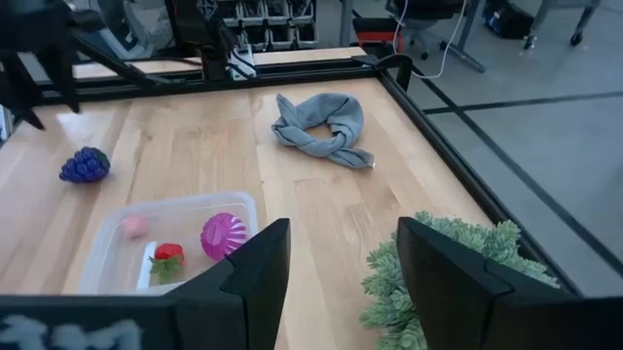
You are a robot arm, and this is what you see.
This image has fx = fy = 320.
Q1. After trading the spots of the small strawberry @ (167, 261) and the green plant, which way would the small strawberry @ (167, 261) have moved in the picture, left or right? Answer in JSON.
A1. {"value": "right"}

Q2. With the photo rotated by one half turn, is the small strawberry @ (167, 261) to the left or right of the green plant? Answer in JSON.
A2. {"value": "right"}

